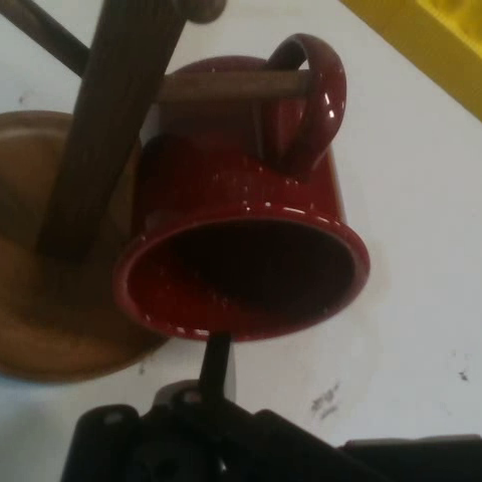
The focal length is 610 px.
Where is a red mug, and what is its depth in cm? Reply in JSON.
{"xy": [245, 251], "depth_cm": 28.8}
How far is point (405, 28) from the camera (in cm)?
78.7
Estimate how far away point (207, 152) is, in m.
0.218
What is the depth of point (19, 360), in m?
0.274
